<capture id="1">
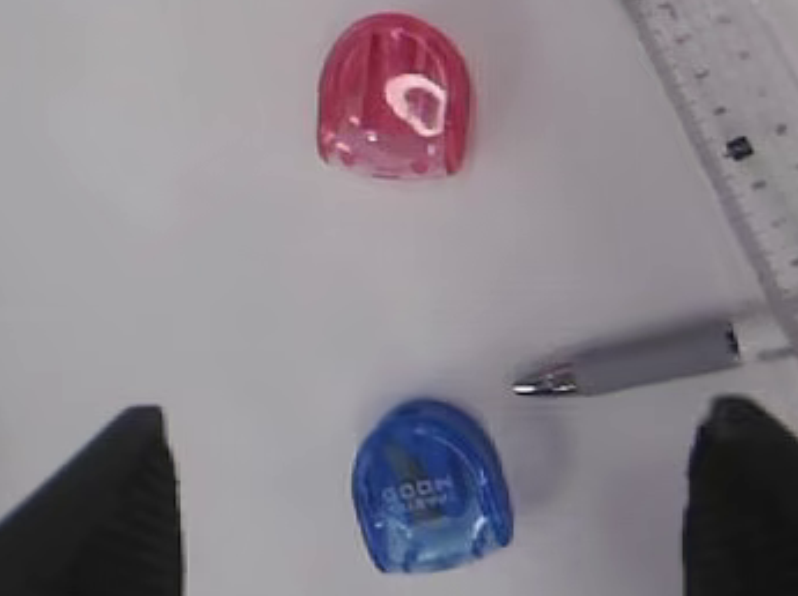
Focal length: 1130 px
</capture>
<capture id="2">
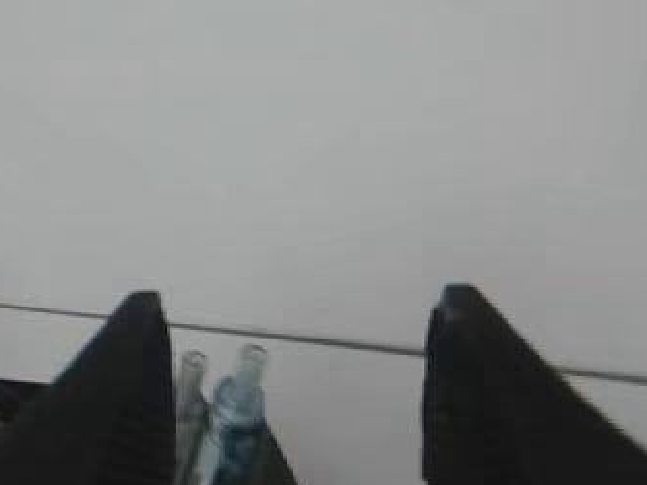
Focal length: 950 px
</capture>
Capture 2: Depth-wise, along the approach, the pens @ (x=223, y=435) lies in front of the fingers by 6 cm.
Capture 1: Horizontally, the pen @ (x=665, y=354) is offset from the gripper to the right.
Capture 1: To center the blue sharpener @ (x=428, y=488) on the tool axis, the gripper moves 0 cm to the right and 11 cm down.
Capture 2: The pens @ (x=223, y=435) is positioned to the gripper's left.
